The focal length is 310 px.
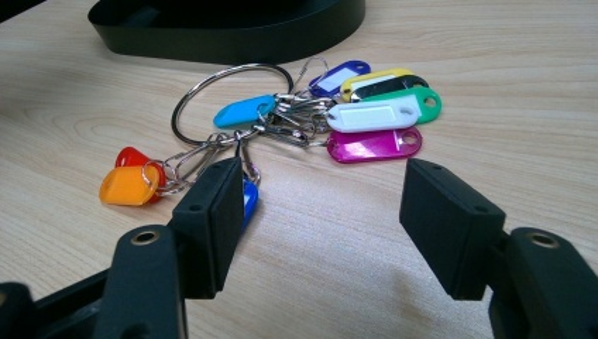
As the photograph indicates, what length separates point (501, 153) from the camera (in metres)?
0.144

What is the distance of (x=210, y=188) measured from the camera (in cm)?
8.1

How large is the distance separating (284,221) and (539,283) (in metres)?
0.100

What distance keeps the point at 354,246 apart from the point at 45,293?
140 millimetres

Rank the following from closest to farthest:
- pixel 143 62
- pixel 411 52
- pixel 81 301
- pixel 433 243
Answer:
1. pixel 81 301
2. pixel 433 243
3. pixel 411 52
4. pixel 143 62

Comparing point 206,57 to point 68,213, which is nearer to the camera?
point 68,213

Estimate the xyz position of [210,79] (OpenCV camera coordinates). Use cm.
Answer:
(-6.7, -7.0, 23.5)

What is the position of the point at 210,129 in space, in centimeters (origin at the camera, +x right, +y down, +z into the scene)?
(-5.6, -2.6, 19.6)

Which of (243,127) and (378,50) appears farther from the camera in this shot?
(378,50)

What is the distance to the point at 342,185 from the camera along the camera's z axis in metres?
0.148

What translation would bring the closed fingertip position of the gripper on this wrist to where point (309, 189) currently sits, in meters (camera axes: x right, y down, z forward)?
(-0.003, 0.001, 0.037)

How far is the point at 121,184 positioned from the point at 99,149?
0.202 ft

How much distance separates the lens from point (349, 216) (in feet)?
0.448

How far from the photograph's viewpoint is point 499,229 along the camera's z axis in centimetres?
6.9

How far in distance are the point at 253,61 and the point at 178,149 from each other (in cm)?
9.3

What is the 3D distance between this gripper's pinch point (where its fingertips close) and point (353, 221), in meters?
0.031

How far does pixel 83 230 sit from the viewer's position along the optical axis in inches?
6.30

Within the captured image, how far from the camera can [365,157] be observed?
15.2 cm

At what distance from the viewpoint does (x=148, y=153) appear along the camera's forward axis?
192 millimetres

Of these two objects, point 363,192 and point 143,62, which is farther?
point 143,62

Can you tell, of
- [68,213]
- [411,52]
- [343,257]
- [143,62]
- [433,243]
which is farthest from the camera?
[143,62]

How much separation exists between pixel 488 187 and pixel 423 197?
6.6cm

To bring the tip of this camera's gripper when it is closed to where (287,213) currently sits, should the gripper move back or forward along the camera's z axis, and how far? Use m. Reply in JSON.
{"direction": "forward", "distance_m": 0.031}

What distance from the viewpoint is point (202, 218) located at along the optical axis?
6.9 cm

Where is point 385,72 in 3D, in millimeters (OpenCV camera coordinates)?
(54, -60, 189)

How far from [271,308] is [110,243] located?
0.091 metres

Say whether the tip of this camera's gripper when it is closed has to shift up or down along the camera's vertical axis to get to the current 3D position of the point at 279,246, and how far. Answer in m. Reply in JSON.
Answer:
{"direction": "down", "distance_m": 0.025}
